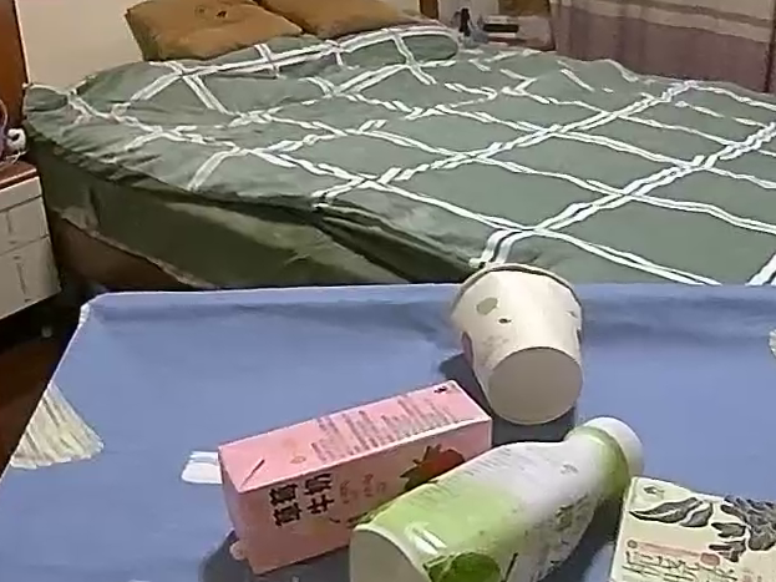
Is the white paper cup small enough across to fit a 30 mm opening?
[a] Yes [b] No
b
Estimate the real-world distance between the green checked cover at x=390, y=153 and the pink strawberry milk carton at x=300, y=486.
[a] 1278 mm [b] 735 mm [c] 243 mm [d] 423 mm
a
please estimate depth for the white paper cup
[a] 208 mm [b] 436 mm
b
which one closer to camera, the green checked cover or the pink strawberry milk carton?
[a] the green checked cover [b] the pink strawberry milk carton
b
